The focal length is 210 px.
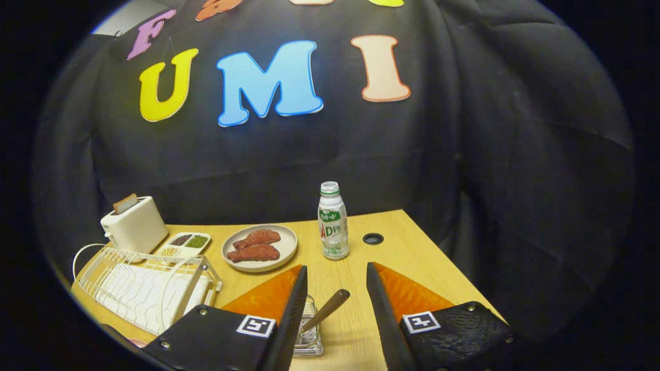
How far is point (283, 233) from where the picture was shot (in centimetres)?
57.1

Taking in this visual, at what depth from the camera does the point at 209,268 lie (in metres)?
0.347

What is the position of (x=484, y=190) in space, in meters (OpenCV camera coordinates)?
(0.529, 0.019, 0.572)

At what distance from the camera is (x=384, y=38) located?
538mm

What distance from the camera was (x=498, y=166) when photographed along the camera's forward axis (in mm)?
503

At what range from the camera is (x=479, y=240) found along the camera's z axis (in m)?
0.591

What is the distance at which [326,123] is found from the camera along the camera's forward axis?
0.629 meters

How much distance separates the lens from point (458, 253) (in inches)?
27.48

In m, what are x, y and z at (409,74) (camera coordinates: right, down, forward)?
(0.271, -0.443, 0.584)

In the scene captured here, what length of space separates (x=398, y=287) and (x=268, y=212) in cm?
66.8

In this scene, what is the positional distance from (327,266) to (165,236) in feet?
1.970

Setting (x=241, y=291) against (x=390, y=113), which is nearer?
(x=241, y=291)

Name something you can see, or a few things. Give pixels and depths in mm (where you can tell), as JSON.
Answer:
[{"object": "toaster", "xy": [133, 225]}, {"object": "round plate", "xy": [280, 259], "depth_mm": 432}, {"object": "clear basket", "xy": [309, 335]}, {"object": "white wire dish rack", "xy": [147, 284]}, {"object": "wooden worktop", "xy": [406, 252], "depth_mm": 460}, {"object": "milk bottle", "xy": [334, 222], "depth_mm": 420}]

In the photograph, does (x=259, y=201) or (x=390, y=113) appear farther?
(x=259, y=201)

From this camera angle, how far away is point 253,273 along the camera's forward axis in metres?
0.417

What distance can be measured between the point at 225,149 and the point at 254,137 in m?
0.116

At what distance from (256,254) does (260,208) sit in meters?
0.275

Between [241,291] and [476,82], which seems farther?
[476,82]
